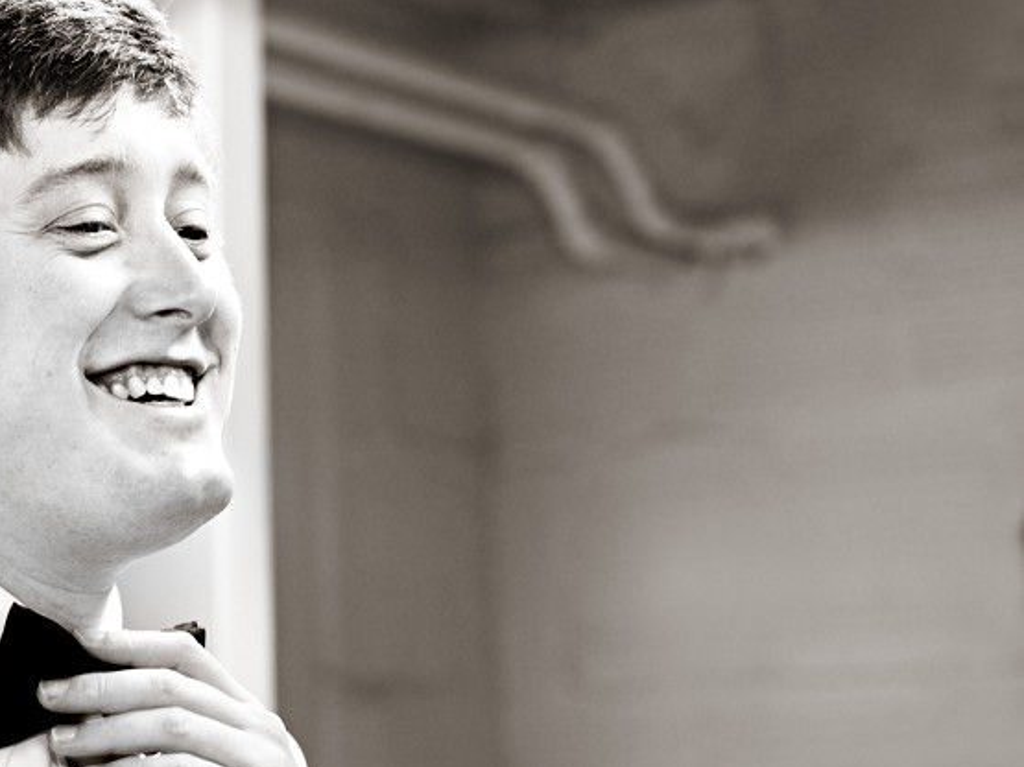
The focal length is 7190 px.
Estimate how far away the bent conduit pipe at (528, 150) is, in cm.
443.4
